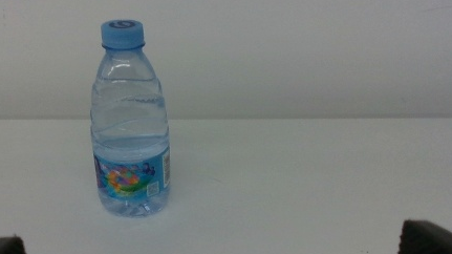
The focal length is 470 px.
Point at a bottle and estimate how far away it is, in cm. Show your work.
Pixel: (128, 112)
Edges: (124, 19), (134, 217)
Size in pixels = √((134 - 124)² + (217 - 19)²) = 198 px
Real size ≈ 16.0 cm
Distance = focal length · real size / size in pixels = 470 · 16.0 / 198 = 38.0 cm
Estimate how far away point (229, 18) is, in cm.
58.4
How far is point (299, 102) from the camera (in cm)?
64.1
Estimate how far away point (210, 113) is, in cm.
64.7
